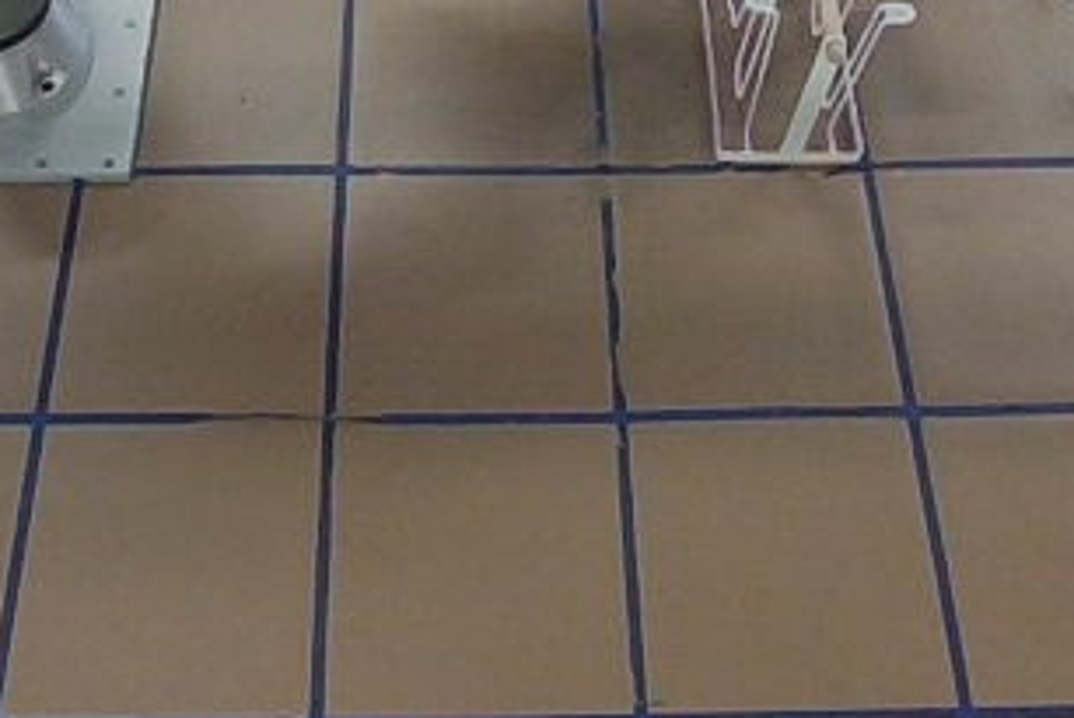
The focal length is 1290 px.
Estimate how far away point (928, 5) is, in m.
1.26
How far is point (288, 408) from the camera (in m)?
1.07
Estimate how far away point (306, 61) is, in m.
1.24
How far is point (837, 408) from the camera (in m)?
1.06
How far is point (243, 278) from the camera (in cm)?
112.4
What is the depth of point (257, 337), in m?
1.10
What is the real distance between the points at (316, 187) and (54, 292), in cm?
24.6
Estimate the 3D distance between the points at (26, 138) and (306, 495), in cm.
43.3
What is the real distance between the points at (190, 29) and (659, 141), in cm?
46.7
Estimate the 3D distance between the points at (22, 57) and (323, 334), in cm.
36.8
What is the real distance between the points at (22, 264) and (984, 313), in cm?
83.4
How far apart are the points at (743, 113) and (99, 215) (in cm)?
59.3
